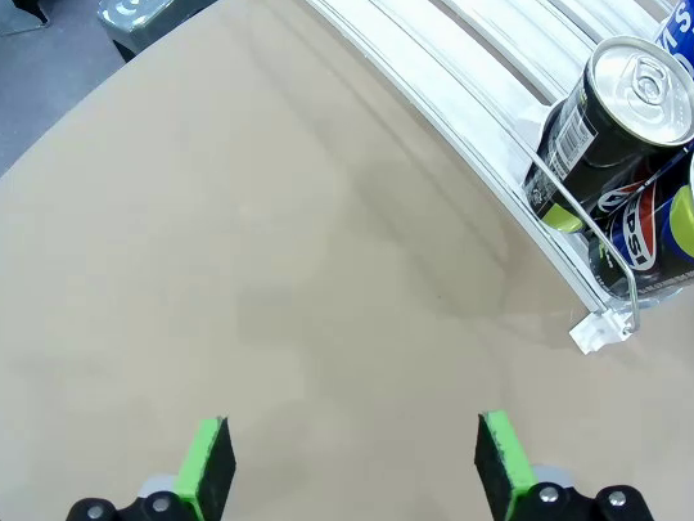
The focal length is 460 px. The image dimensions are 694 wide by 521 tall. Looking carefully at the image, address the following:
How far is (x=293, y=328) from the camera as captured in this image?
26.7 centimetres

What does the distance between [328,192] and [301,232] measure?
30mm

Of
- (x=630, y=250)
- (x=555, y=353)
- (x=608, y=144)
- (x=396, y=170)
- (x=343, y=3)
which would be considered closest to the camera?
(x=608, y=144)

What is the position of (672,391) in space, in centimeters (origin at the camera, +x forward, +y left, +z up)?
(22.6, -19.9, -7.7)

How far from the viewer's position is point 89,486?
0.261m

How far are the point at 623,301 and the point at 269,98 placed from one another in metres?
0.258

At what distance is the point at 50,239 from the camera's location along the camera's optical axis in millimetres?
309

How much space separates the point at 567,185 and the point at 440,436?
15.0 cm

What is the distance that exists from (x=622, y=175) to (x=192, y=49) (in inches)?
12.35

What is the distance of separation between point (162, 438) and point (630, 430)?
0.948ft

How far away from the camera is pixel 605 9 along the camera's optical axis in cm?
28.3

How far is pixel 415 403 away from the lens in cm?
24.8

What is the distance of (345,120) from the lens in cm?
29.2

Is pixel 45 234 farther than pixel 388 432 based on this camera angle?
Yes

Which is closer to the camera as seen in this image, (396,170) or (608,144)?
(608,144)

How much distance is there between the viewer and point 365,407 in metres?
0.252

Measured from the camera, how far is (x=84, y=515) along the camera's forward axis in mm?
86

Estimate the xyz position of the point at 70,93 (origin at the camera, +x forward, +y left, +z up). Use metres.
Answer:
(1.528, 1.093, 0.677)

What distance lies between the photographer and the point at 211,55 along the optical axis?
1.057ft

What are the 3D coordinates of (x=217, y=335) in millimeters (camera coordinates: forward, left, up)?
(272, 79, -45)

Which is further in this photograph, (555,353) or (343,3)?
(343,3)

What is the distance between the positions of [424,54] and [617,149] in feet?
0.580

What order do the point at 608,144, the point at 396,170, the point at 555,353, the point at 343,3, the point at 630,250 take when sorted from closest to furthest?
the point at 608,144, the point at 630,250, the point at 555,353, the point at 396,170, the point at 343,3
